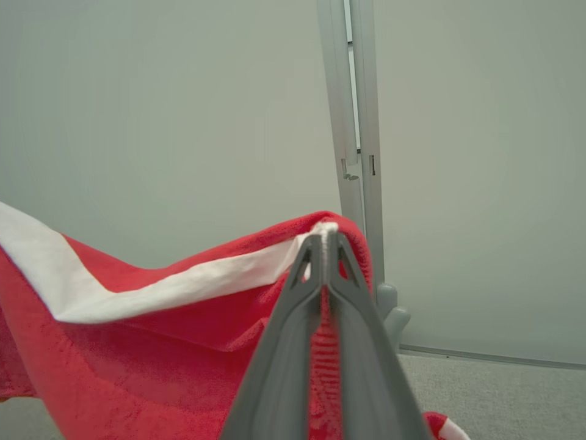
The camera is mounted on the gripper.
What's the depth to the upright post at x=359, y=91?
45.0 centimetres

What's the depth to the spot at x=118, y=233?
72.7 centimetres

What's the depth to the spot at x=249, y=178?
55.9 centimetres

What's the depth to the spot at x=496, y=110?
39.9 centimetres

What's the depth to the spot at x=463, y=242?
48.8 centimetres

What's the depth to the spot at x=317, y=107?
47.3 centimetres

